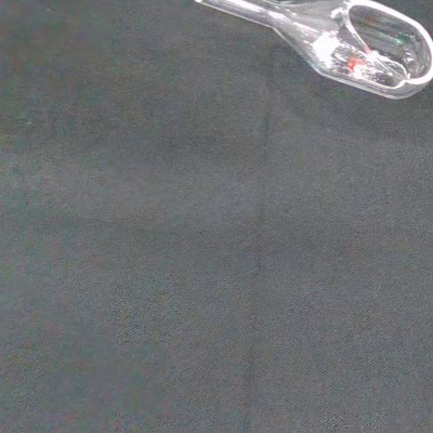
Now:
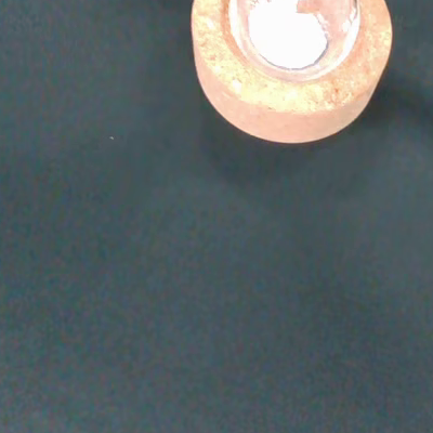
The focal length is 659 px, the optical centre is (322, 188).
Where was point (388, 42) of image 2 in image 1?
out of view
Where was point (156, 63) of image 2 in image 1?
out of view
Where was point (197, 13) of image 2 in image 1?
out of view
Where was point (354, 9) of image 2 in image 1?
out of view
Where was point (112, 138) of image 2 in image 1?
out of view
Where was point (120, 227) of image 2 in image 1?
out of view
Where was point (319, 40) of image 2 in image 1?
out of view
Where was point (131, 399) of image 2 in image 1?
out of view
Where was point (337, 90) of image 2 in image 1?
out of view
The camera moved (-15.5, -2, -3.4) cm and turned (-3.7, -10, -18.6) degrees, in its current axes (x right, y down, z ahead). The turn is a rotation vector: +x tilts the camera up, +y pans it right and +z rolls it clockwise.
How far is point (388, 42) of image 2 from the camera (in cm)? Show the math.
Match in image 1: out of view, so can't triangulate
Depth by eye: about 26.1 cm
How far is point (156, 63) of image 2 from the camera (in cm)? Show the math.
Match in image 1: out of view, so can't triangulate
Depth by eye: about 27.4 cm
